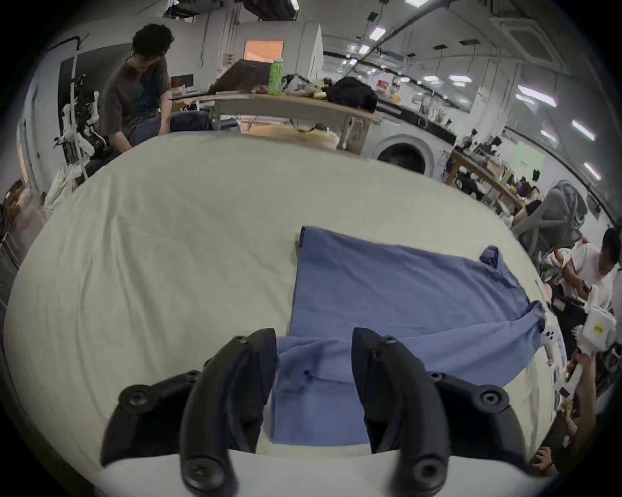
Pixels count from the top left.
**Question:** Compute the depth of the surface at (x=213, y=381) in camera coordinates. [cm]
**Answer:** 5.4 cm

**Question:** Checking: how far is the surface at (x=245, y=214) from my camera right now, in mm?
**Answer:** 281 mm

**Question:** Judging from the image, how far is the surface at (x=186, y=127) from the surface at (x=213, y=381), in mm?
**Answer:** 1154 mm

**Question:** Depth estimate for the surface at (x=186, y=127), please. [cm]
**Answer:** 70.1 cm

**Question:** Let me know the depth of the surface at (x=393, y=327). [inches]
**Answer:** 7.7 in

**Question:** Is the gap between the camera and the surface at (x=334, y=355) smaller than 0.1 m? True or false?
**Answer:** False

